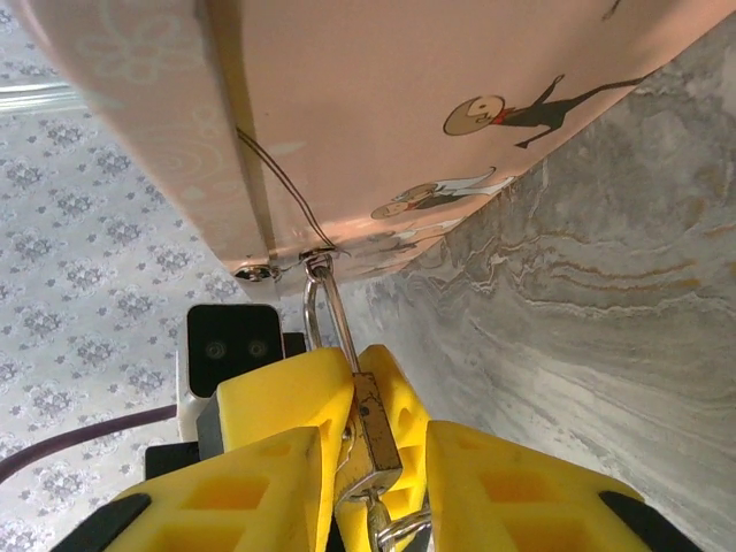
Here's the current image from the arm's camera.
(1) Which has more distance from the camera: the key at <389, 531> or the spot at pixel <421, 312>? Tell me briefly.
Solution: The spot at pixel <421, 312> is deeper.
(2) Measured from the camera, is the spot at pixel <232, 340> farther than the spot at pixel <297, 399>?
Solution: yep
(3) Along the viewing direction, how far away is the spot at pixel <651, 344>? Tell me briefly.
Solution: It's about 4 inches away.
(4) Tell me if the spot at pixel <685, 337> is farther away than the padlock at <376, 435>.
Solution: nope
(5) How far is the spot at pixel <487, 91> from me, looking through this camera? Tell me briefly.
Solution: It's 3 inches away.
